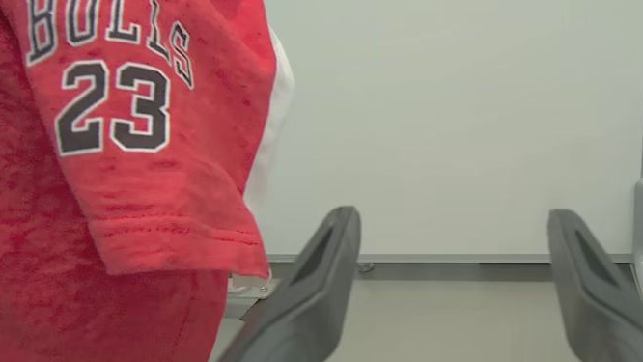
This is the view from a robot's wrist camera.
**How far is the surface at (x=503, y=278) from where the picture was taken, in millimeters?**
It's roughly 938 mm from the lens.

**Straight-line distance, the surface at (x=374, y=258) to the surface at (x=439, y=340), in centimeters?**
Roughly 24.2 cm.

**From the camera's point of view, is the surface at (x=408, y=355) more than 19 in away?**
Yes

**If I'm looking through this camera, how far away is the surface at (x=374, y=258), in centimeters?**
Close to 101.4 cm.

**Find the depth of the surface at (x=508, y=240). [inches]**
Roughly 34.3 in.

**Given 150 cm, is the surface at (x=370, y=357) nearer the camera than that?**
Yes

